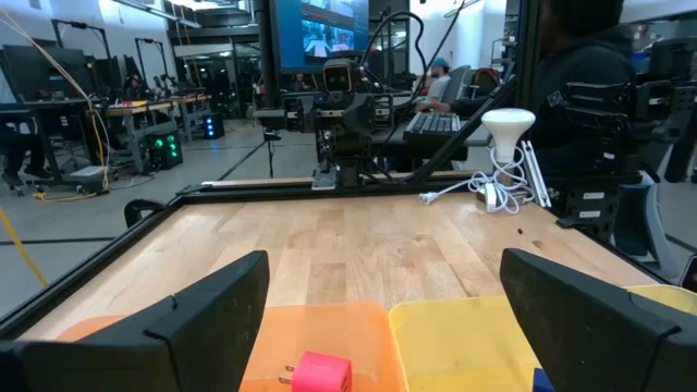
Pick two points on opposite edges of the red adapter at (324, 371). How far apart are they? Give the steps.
True span ≈ 4.6 cm
Opposite edges: (291, 371), (351, 371)
Span in pixels = 351 − 291 = 60 px
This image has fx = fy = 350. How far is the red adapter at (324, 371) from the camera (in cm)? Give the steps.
Depth = focal length × true span / span in pixels = 350 × 4.6 / 60 = 26.8 cm
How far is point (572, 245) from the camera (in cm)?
51.0
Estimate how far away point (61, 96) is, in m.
3.86
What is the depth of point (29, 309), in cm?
39.3
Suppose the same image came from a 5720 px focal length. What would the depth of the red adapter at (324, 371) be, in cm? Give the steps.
Depth = focal length × true span / span in pixels = 5720 × 4.6 / 60 = 438.5 cm
